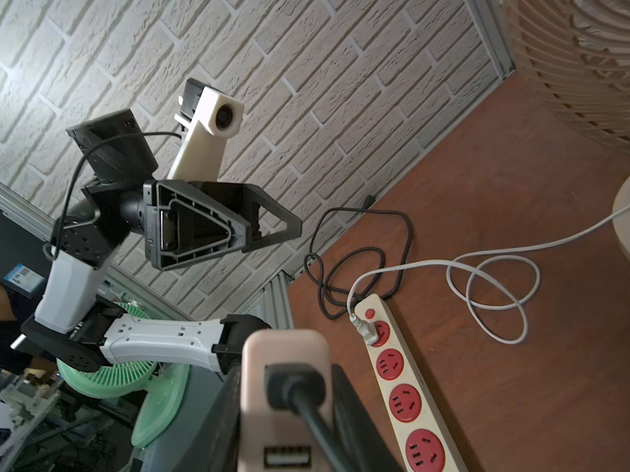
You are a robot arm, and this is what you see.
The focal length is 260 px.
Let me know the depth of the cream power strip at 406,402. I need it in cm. The depth is 30.5 cm.
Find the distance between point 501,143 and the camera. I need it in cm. 47.6 cm or so.
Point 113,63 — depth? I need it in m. The camera is 0.479 m from point 113,63.
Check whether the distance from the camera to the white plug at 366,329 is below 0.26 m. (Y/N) N.
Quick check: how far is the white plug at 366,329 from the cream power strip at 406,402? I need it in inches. About 3.5 in, straight-line.
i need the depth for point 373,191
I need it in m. It's roughly 0.702 m from the lens.
